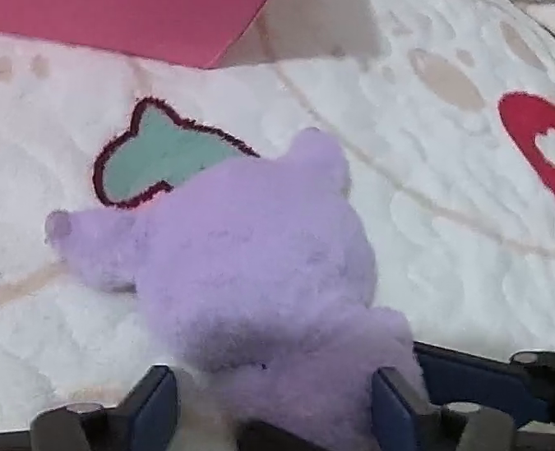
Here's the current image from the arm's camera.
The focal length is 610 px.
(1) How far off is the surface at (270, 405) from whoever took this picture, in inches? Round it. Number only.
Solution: 6
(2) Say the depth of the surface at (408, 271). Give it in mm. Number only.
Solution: 219
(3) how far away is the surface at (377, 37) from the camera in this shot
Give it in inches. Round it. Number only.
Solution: 11
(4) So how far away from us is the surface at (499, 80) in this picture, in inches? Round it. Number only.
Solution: 13
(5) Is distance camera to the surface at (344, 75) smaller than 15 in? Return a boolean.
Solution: True
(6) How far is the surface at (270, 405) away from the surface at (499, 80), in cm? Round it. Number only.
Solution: 25
